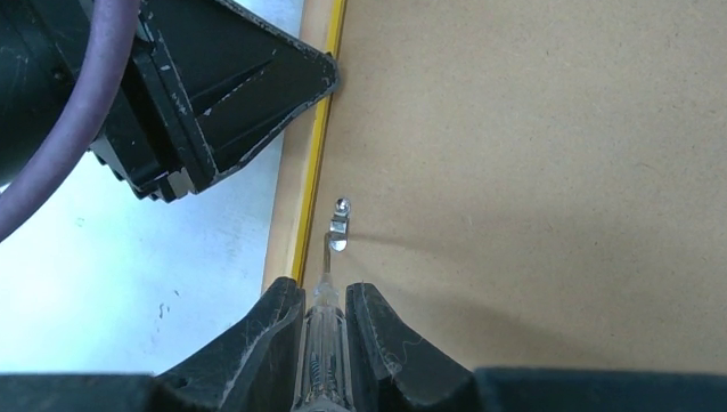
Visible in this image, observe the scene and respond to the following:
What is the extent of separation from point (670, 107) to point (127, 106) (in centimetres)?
18.4

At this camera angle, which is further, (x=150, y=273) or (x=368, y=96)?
(x=150, y=273)

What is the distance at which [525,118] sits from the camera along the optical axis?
202 millimetres

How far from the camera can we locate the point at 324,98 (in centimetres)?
22.9

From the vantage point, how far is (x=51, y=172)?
0.099 meters

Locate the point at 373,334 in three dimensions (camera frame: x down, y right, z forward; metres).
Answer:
(0.025, 0.002, 0.095)

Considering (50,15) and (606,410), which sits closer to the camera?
(606,410)

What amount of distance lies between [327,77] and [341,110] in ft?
0.071

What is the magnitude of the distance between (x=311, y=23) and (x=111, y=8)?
0.155 m

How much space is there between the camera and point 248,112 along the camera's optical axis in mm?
184

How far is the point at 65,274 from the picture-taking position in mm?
305

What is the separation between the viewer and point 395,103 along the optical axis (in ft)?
0.726

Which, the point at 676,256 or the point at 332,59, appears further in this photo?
the point at 332,59

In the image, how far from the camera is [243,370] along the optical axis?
0.076 m

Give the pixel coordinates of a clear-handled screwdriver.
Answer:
(323, 355)

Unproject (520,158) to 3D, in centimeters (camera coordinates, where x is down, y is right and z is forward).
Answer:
(-1.9, 6.2, 20.3)

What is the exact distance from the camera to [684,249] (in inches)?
7.18

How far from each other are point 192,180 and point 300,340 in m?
0.075
